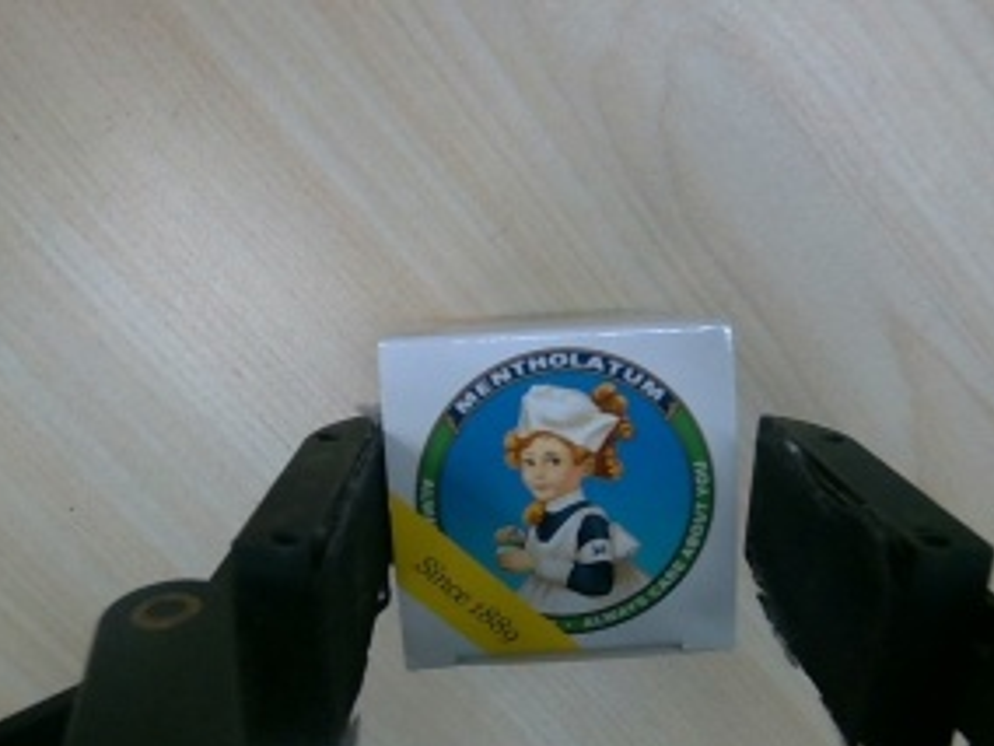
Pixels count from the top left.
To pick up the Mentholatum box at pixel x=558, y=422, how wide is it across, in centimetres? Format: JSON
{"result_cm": 4.1}
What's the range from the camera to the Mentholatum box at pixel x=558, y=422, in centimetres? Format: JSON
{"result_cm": 8.8}
